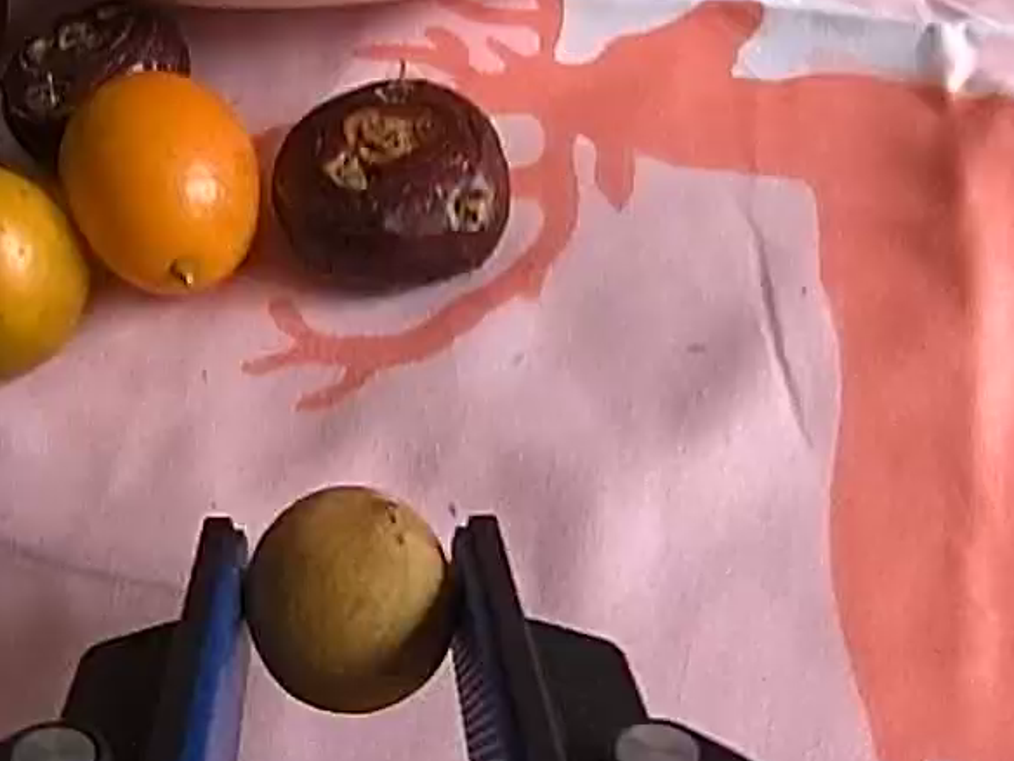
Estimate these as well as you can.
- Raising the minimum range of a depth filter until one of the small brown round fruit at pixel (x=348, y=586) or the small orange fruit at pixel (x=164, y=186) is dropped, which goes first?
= the small brown round fruit
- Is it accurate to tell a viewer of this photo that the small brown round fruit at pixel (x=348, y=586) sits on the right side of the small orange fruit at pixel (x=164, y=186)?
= yes
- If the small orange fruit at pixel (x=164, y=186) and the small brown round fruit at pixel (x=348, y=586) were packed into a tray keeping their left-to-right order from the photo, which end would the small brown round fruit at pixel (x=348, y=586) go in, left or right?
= right
